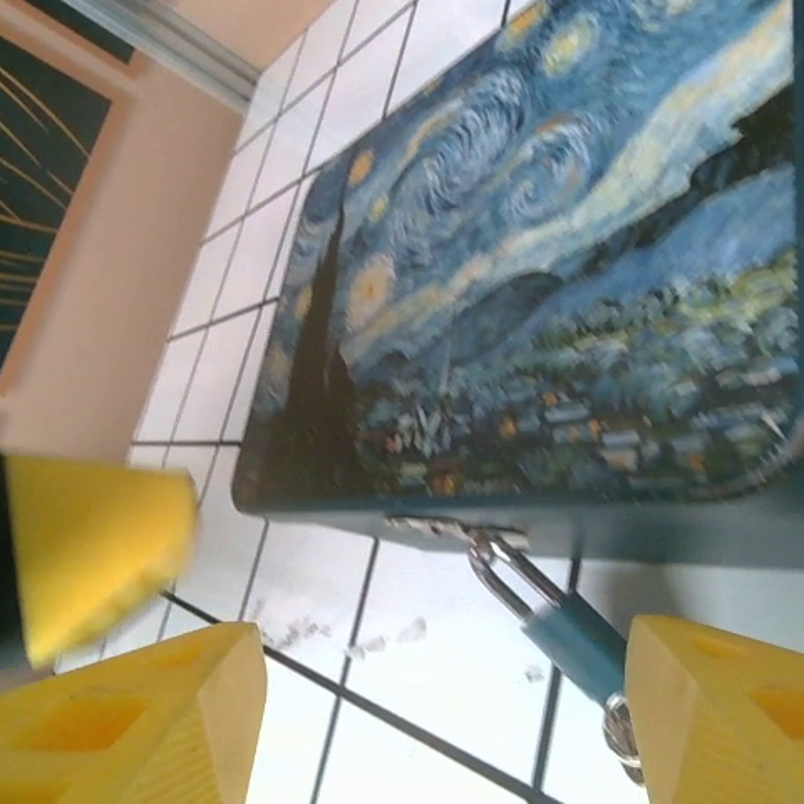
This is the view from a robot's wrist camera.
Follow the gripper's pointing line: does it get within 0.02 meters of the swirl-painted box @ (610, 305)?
No
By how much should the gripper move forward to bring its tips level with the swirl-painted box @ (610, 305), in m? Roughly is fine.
0.04 meters ahead.
